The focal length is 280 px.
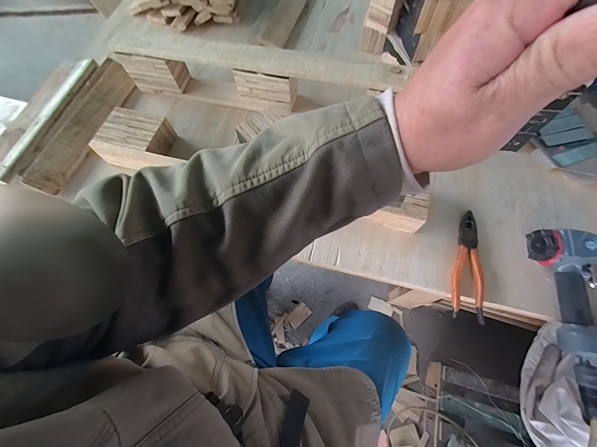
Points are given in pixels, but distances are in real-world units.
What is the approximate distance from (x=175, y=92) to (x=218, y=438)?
0.747 metres

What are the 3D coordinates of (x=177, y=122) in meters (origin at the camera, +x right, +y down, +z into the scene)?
(-0.304, -0.255, 0.695)

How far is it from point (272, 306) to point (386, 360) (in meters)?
0.630

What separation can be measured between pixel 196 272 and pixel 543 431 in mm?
1000

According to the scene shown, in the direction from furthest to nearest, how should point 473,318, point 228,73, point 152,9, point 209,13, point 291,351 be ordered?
point 473,318 > point 152,9 > point 209,13 > point 228,73 > point 291,351

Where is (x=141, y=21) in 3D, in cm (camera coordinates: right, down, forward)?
(-53.5, -68.7, 93.9)

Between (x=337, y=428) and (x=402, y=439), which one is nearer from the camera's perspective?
(x=337, y=428)

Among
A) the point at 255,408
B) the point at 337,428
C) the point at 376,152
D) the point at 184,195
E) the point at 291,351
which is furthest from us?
the point at 291,351

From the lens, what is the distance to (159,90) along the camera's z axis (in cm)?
71.2

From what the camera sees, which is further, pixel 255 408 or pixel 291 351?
pixel 291 351

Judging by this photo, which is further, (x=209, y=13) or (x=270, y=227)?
(x=209, y=13)

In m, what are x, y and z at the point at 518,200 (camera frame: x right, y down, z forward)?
(0.437, -0.045, 0.549)

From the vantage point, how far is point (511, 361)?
1005mm

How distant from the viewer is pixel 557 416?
0.691 m

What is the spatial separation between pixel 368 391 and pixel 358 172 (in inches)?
18.04

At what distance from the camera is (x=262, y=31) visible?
793mm

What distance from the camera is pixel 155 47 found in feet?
2.107

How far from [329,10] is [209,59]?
52.0 centimetres

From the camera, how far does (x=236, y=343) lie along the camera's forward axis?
0.453 meters

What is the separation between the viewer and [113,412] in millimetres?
155

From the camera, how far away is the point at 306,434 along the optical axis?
1.262 feet

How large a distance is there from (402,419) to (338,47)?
117.7 cm

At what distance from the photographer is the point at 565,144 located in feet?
1.958
